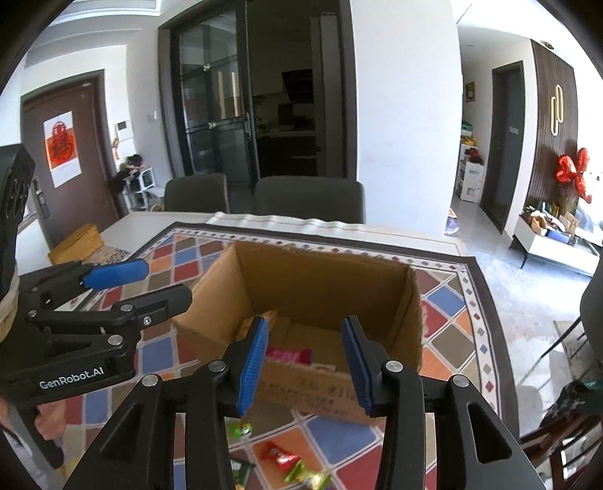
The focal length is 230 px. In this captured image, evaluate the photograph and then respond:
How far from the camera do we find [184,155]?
1.660 meters

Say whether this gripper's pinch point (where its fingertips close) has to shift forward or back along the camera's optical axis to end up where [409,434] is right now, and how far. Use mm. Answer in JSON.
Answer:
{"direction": "back", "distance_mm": 85}

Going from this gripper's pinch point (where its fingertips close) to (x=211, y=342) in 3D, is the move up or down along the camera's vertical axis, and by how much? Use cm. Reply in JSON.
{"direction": "down", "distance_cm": 3.5}

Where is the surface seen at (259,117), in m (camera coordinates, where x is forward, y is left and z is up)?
(3.178, 0.716, 2.268)

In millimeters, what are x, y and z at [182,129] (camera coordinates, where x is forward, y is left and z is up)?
(1517, 1008, 1076)

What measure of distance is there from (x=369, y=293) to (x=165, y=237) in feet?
2.199

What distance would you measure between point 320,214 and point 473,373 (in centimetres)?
57.9

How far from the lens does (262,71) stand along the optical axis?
8.685 feet

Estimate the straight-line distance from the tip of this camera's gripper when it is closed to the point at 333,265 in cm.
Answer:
14.8

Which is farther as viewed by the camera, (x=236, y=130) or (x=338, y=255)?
(x=236, y=130)

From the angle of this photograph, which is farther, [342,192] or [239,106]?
[239,106]

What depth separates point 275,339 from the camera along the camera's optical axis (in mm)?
327

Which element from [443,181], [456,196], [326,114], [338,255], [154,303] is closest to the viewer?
[154,303]

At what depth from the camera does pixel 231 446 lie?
0.675 ft

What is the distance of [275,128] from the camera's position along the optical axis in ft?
10.498

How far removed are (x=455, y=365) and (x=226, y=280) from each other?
1.166ft

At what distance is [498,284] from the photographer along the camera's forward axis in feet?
4.450

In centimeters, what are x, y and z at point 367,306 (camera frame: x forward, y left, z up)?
(29.1, -8.1, -6.1)

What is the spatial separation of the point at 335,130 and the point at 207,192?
910 mm

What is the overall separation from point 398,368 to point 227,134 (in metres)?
1.821

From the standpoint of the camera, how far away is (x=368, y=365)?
0.077 m

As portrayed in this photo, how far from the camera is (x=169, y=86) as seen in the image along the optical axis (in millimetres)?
1273

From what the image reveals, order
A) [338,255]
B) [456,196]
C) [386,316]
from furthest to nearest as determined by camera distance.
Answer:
[456,196], [386,316], [338,255]

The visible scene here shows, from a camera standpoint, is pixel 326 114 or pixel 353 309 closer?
pixel 353 309

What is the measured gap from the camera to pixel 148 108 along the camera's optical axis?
1.362 m

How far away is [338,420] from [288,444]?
0.227ft

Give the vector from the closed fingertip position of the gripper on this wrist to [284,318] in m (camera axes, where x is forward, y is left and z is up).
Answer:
(0.227, 0.033, -0.056)
